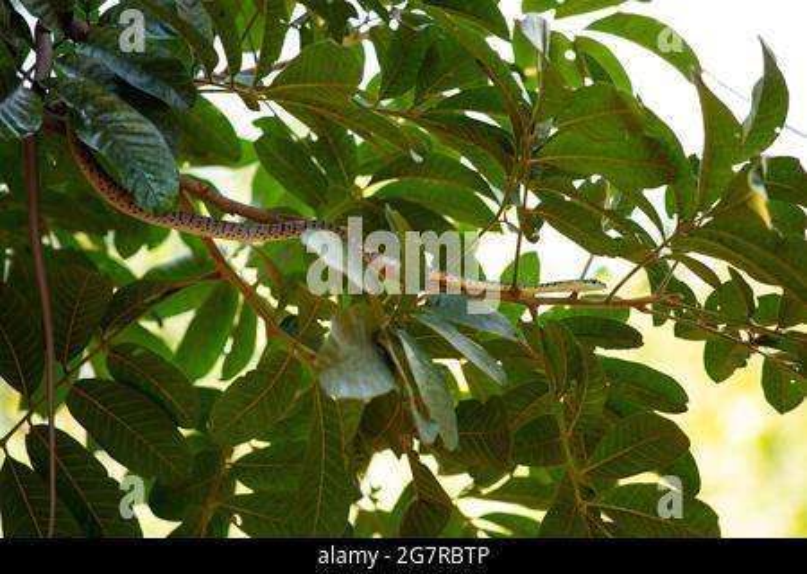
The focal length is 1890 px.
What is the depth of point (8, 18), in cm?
170.2
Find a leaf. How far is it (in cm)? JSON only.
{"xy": [323, 474], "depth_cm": 179.6}
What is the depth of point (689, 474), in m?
1.971
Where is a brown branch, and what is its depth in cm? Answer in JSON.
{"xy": [38, 255], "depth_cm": 172.5}
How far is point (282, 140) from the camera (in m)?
2.086
